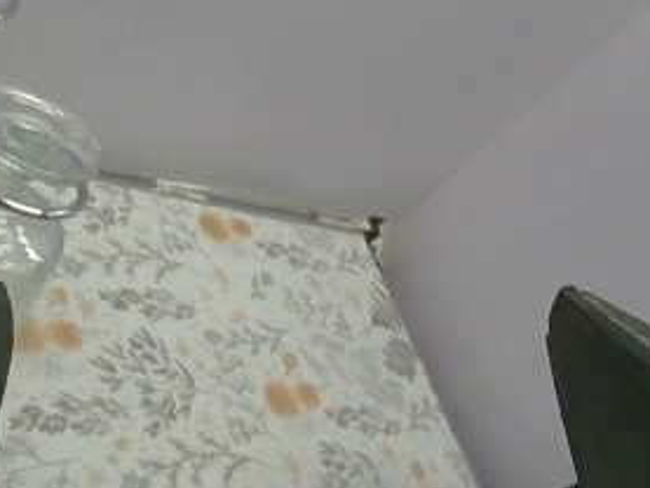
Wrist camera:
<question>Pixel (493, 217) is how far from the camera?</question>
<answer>Approximately 1107 mm</answer>
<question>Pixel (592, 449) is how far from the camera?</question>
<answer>Approximately 134 mm</answer>
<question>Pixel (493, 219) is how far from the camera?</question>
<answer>Approximately 1106 mm</answer>
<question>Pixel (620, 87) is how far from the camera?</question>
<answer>Approximately 1010 mm</answer>
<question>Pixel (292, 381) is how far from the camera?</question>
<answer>Approximately 900 mm</answer>
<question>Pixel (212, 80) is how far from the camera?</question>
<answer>Approximately 865 mm</answer>
